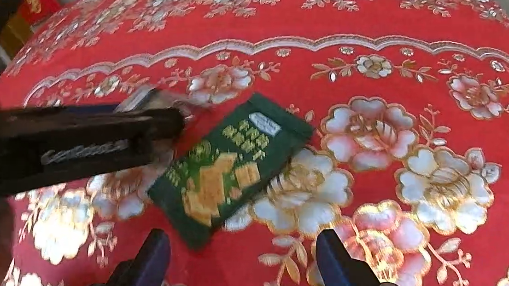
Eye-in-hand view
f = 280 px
Operator: Tell me the distance from the viewpoint to the green snack packet seen at column 230, row 168. [centimetres]
Robot: 15.3
Operator: From where this photo was taken, how far away is the counter seen at column 430, row 42, in centimetres?
Robot: 18.9
